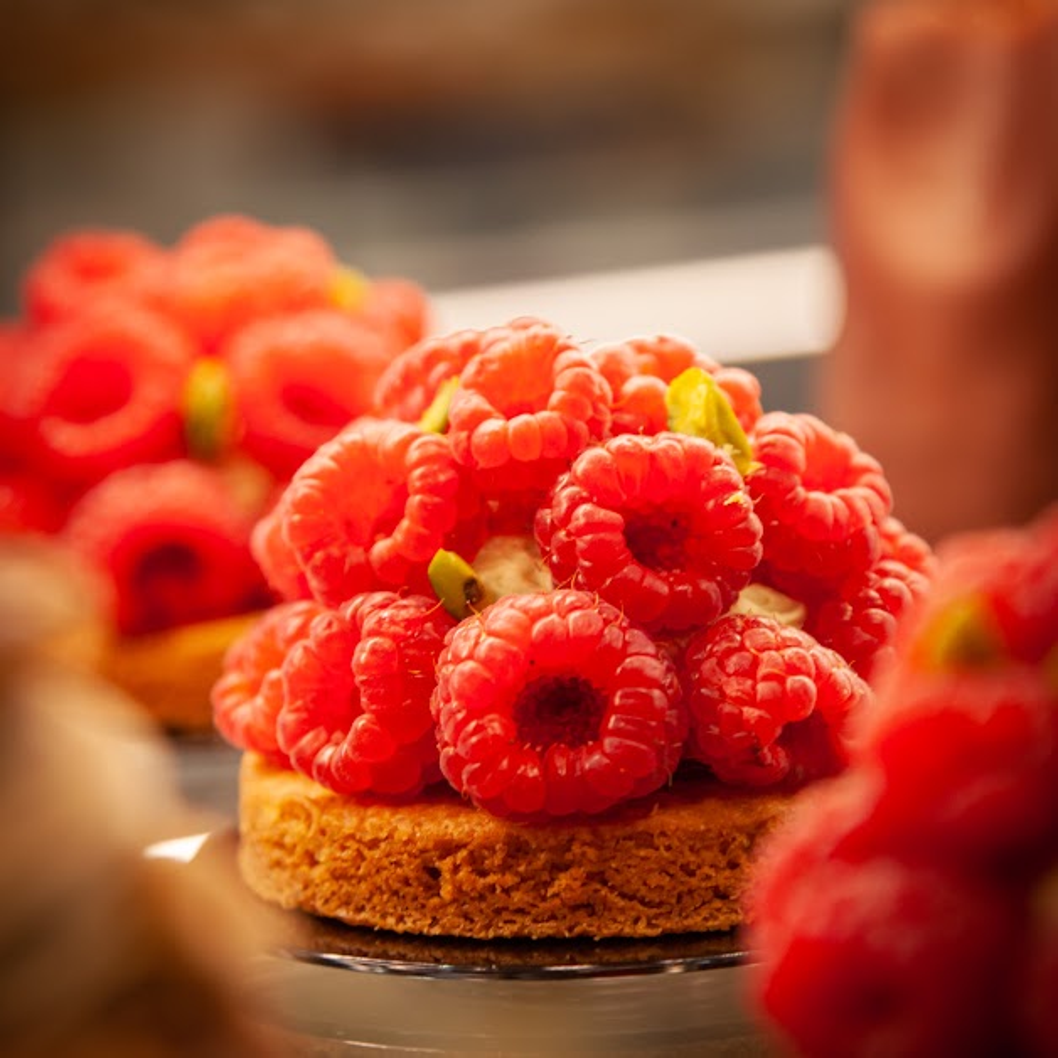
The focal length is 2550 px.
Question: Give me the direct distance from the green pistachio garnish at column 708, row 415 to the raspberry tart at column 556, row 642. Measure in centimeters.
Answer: roughly 2.7 cm

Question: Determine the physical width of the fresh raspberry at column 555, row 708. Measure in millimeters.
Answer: It's about 22 mm across.

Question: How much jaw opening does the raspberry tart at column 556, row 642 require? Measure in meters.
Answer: Something like 0.067 m.

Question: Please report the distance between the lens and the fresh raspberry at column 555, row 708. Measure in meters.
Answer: Depth: 0.230 m.

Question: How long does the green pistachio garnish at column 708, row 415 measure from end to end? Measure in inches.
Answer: I make the green pistachio garnish at column 708, row 415 about 0.4 in.

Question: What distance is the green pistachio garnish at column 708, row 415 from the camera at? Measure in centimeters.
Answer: Roughly 23.5 cm from the viewpoint.

